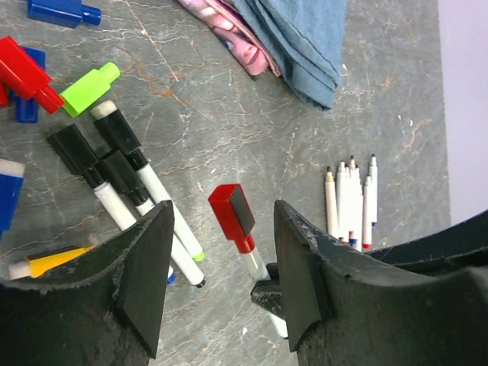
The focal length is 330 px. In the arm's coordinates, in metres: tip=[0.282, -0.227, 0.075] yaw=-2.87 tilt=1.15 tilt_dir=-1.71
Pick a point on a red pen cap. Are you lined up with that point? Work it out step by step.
Red pen cap: pixel (227, 200)
Spot straight below the gripper: (222, 207)
Offset right in the picture ≈ -0.006 m
Offset up in the picture ≈ 0.003 m
Picture right, in the arm's axes = (cos(yaw), sin(yaw)) = (cos(-2.87), sin(-2.87)) = (-0.963, -0.268)
Picture up, in the arm's axes = (-sin(yaw), cos(yaw)) = (0.268, -0.963)
Move = offset right × picture right + offset up × picture up = -0.006 × (-0.963, -0.268) + 0.003 × (0.268, -0.963) = (0.007, -0.001) m
New position = tip + move = (0.282, -0.227) + (0.007, -0.001) = (0.289, -0.228) m
Length of the move = √(0.007² + (-0.001)²) = 0.007 m
Lined up (within 0.02 m)? 0.007 < 0.02, so yes
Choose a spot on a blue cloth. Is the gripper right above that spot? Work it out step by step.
Blue cloth: pixel (293, 6)
Spot straight below the gripper: (222, 207)
Offset right in the picture ≈ 0.087 m
Offset up in the picture ≈ 0.144 m
Picture right, in the arm's axes = (cos(yaw), sin(yaw)) = (cos(-2.87), sin(-2.87)) = (-0.963, -0.268)
Picture up, in the arm's axes = (-sin(yaw), cos(yaw)) = (0.268, -0.963)
Move = offset right × picture right + offset up × picture up = 0.087 × (-0.963, -0.268) + 0.144 × (0.268, -0.963) = (-0.045, -0.162) m
New position = tip + move = (0.282, -0.227) + (-0.045, -0.162) = (0.237, -0.389) m
Length of the move = √((-0.045)² + (-0.162)²) = 0.168 m
Lined up (within 0.02 m)? 0.168 ≥ 0.02, so no
